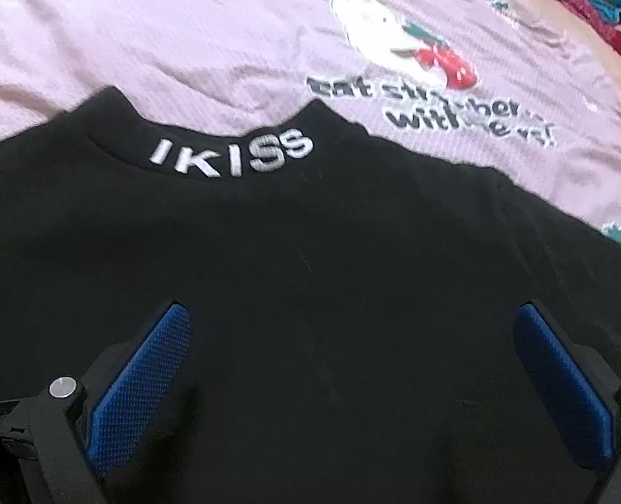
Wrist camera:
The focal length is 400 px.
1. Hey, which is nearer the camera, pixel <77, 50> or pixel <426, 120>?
Pixel <77, 50>
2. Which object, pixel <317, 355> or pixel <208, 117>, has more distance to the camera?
Pixel <208, 117>
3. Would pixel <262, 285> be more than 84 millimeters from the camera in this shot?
Yes
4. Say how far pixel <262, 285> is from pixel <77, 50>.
202 millimeters
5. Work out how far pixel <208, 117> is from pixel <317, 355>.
152 millimeters
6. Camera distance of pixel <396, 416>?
148 millimeters
